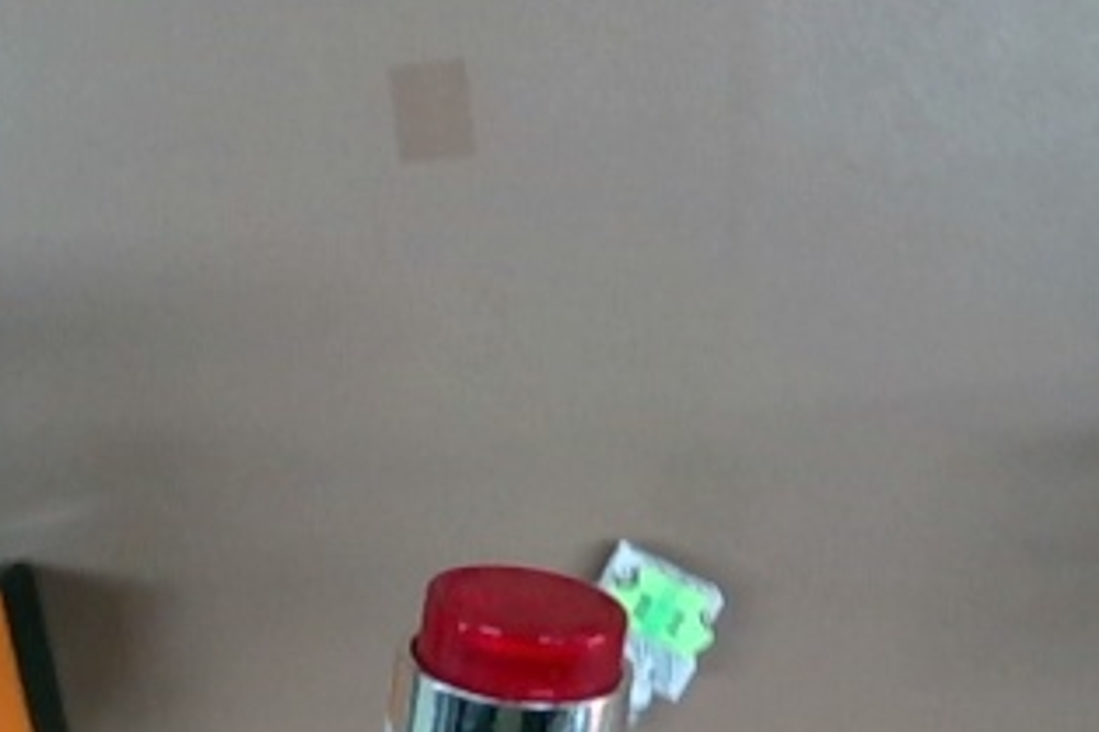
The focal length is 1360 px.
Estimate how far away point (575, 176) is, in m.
0.425
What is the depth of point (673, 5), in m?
0.417
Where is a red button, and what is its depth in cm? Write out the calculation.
Location: (516, 635)
Edge pixels: (420, 624), (622, 646)
Apparent size = sqrt((622 - 420)^2 + (646 - 624)^2) = 203 px
True size ≈ 2.2 cm
Depth = focal length * true size / apparent size = 1360 * 2.2 / 203 = 14.7 cm
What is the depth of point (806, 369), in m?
0.442
